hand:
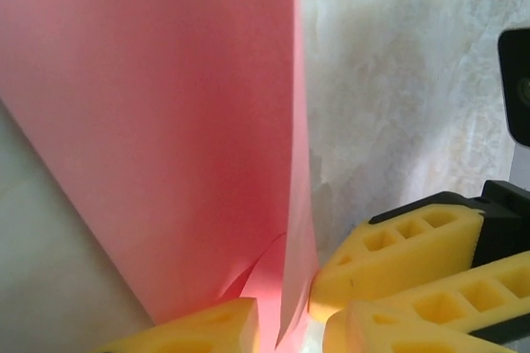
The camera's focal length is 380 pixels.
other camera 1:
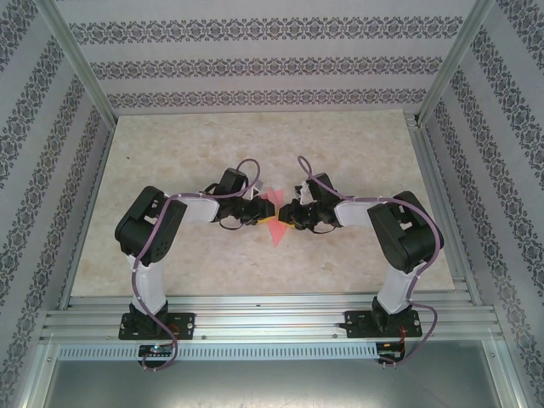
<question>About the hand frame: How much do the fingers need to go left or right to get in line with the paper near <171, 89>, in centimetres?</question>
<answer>2.8 cm to the left</answer>
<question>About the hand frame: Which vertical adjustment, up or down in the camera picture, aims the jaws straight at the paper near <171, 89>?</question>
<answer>up</answer>
